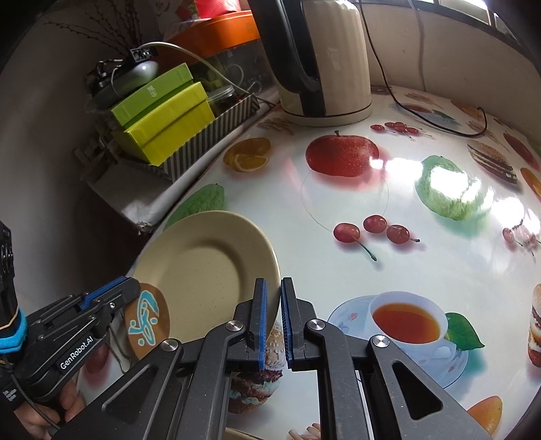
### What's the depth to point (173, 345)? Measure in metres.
0.065 m

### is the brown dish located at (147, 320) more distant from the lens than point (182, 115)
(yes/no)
no

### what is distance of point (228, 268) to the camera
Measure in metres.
0.154 m

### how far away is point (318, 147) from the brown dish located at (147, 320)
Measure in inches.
9.9 in

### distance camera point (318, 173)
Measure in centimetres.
19.9 cm

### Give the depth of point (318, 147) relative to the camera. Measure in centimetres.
22.5 cm

